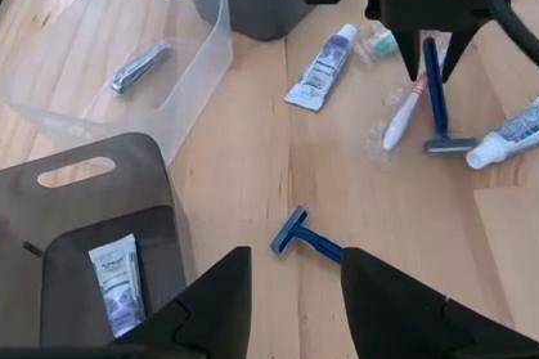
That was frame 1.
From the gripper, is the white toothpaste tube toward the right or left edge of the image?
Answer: right
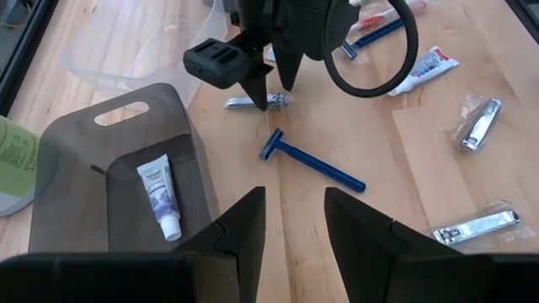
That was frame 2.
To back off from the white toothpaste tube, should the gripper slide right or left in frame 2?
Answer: right
